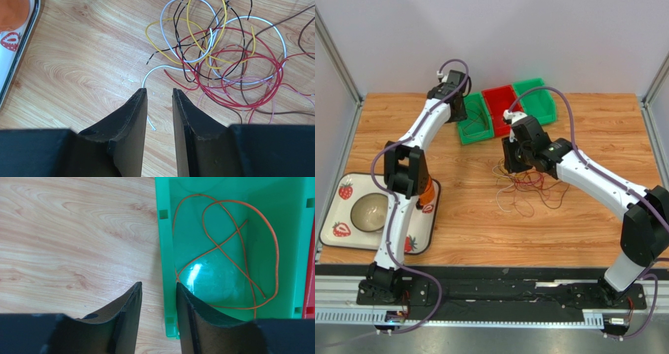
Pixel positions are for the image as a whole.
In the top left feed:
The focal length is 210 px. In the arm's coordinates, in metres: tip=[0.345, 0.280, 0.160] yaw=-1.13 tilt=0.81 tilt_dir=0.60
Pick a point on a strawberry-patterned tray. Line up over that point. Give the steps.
Strawberry-patterned tray: at (0, 66)
Spot straight below the gripper: (177, 74)
Offset right in the image ≈ -0.290 m
Offset up in the image ≈ 0.009 m
Image right, in the arm's axes = (cos(yaw), sin(yaw)) = (cos(-1.13), sin(-1.13)) = (0.427, -0.904)
Image up, in the arm's axes = (-sin(yaw), cos(yaw)) = (0.904, 0.427)
Move = offset right × image right + offset up × image up = -0.290 × (0.427, -0.904) + 0.009 × (0.904, 0.427) = (-0.116, 0.266) m
New position = tip + move = (0.345, 0.280) + (-0.116, 0.266) = (0.229, 0.546) m
Distance to move = √((-0.116)² + 0.266²) = 0.290 m
Lined up to begin with (within 0.02 m)? 0.290 ≥ 0.02, so no
